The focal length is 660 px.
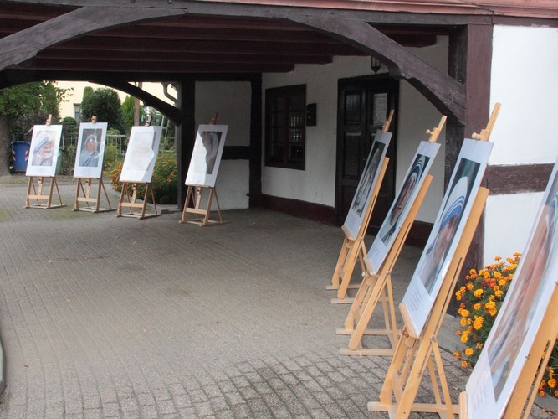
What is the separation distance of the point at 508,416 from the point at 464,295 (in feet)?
9.87

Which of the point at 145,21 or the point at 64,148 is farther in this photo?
the point at 64,148

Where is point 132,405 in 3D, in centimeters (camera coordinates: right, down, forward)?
(-90, 121, 410)

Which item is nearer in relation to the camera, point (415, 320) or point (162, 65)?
point (415, 320)

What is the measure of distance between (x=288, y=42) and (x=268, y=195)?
4.85m

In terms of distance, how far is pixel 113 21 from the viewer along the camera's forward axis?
462 cm

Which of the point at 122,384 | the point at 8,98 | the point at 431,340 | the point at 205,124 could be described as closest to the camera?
the point at 431,340

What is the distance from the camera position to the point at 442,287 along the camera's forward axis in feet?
11.2

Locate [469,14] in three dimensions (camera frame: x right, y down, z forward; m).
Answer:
(1.57, -1.61, 5.51)

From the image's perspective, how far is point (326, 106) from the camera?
1062cm

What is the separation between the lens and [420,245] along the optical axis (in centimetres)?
863

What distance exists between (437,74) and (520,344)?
352 centimetres

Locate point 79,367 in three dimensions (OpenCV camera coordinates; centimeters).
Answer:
(-144, 113, 476)

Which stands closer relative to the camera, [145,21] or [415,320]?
[415,320]

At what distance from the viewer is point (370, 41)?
206 inches

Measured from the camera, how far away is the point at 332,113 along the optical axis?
34.3 ft

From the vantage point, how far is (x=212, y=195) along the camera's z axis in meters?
11.0

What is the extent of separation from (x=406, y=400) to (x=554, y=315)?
4.78ft

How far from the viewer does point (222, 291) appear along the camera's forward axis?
6.93 metres

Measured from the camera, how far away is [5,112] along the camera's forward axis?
19.0 metres

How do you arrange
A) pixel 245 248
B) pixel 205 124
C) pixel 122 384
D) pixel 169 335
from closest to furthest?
pixel 122 384
pixel 169 335
pixel 245 248
pixel 205 124

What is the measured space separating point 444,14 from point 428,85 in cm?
60

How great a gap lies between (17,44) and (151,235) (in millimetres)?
6132
